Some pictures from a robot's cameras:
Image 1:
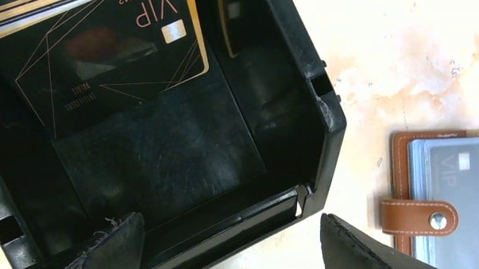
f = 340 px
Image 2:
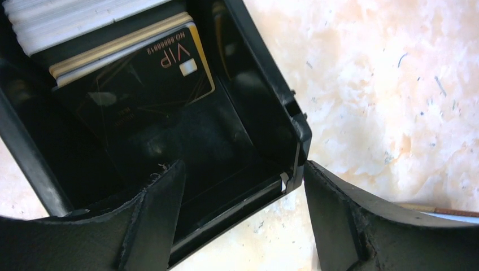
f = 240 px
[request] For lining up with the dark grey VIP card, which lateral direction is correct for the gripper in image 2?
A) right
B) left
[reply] B
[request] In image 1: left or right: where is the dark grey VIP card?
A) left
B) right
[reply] B
